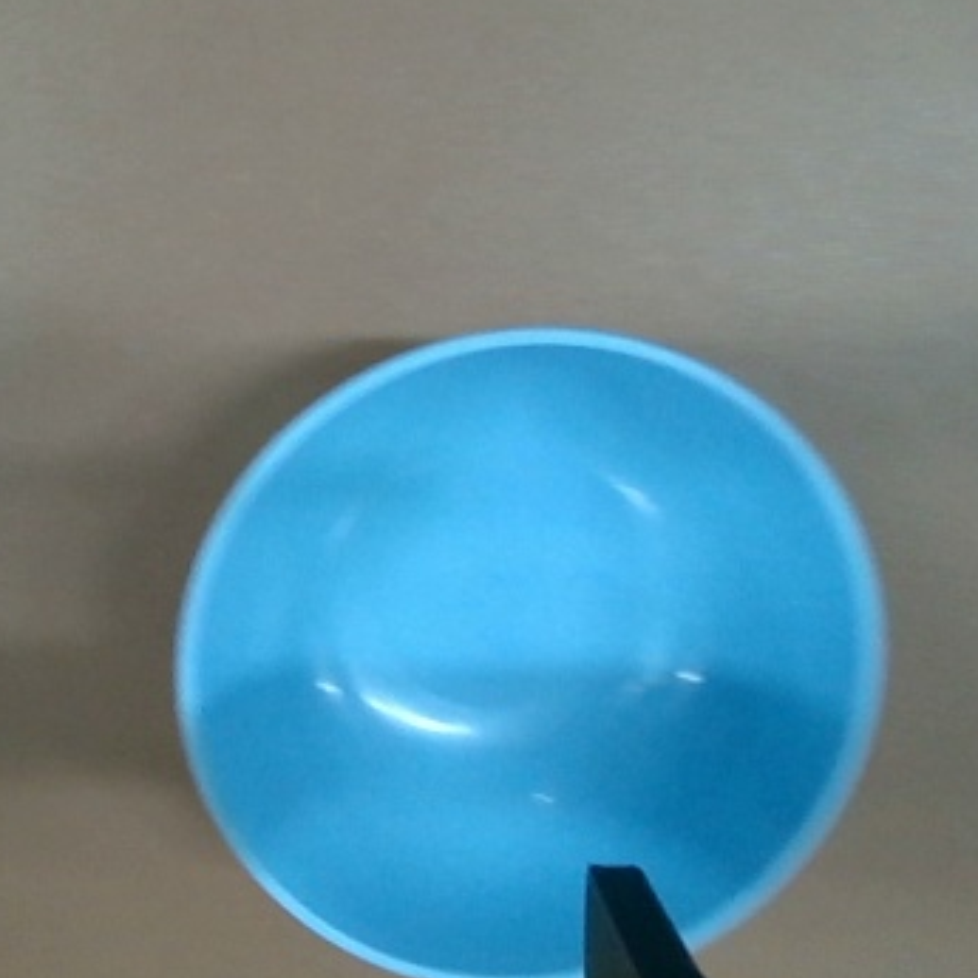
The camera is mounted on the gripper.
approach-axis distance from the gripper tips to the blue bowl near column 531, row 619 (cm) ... 10.2
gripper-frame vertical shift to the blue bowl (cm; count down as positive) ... -1.9
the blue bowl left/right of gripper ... right
